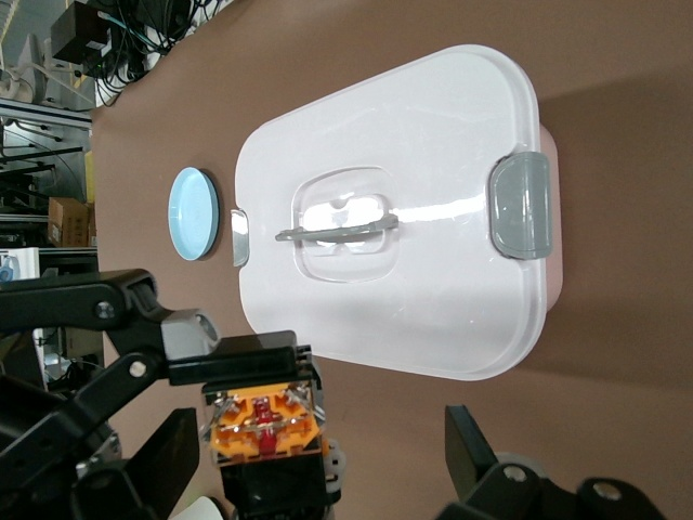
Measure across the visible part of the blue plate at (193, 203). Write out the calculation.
Real span ~ 17.9 cm
Edge pixels: (193, 168), (193, 259)
Span in the image = 259 - 168 = 91 px
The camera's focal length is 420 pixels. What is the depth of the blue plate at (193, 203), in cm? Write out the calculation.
Distance from the camera = focal length * real span / span in the image = 420 * 17.9 / 91 = 82.6 cm
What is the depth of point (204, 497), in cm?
83.7
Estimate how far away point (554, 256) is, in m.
0.355
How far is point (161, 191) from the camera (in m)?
0.951
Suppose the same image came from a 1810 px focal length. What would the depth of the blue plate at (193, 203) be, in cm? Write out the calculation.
Distance from the camera = focal length * real span / span in the image = 1810 * 17.9 / 91 = 356.0 cm
